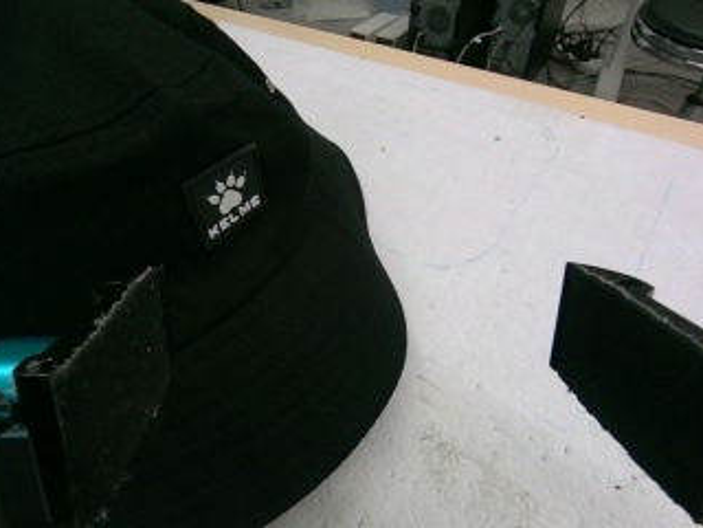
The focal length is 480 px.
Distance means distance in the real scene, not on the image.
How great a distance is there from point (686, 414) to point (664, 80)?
2.016 metres

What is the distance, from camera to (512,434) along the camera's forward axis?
206 millimetres

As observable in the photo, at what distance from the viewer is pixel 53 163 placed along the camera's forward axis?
4.90 inches

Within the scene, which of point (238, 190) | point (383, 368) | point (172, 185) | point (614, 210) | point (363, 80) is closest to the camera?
point (172, 185)

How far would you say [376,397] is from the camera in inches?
7.63

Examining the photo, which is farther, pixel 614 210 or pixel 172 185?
pixel 614 210

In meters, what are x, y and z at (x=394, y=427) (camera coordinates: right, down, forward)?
(0.018, 0.070, 0.207)

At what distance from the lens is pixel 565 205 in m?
0.305

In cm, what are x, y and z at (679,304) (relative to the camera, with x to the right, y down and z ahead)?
(16.3, 2.0, 25.2)

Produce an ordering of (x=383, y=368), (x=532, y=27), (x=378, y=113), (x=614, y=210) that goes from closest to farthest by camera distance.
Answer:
(x=383, y=368) < (x=614, y=210) < (x=378, y=113) < (x=532, y=27)

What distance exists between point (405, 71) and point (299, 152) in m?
0.283

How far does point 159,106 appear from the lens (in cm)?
14.0

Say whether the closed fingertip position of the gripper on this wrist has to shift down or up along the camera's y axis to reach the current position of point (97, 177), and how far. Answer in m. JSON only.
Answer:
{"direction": "up", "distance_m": 0.031}

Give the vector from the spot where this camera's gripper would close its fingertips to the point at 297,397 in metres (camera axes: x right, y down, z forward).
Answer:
(-0.020, 0.044, 0.066)

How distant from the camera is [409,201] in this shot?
30.9 centimetres

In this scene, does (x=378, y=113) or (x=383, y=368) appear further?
(x=378, y=113)

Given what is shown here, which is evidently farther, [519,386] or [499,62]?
[499,62]

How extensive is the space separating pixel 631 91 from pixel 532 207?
1.656m

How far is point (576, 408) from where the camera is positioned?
0.213 metres

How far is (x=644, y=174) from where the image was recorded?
12.82 inches

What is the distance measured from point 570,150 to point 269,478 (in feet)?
0.972

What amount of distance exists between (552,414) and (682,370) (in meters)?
0.152

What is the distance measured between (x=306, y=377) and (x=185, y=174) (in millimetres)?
87

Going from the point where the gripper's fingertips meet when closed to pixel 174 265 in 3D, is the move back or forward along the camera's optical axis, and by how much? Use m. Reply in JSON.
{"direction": "forward", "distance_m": 0.046}

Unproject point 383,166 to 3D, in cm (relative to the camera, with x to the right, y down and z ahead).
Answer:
(2.1, -6.8, 33.5)

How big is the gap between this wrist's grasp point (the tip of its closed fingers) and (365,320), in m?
0.098

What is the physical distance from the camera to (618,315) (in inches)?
3.34
